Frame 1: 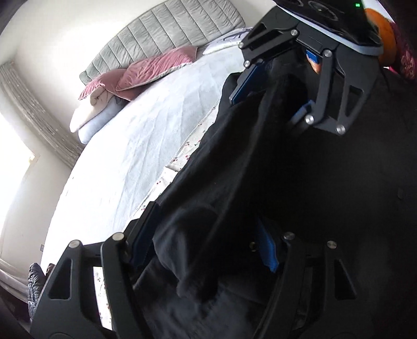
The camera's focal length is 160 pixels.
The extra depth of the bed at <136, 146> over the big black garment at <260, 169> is 330 mm.
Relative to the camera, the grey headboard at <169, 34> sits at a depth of 963 mm.
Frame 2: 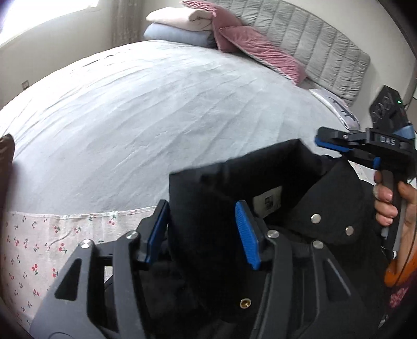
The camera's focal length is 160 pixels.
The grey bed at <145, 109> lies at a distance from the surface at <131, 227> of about 252 mm.
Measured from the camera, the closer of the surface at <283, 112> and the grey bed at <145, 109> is the grey bed at <145, 109>.
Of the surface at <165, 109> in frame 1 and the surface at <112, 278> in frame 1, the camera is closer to the surface at <112, 278> in frame 1.
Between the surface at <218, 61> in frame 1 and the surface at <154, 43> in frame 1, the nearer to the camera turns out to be the surface at <218, 61> in frame 1.
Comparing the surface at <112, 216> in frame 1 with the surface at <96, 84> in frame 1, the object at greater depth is the surface at <96, 84> in frame 1.
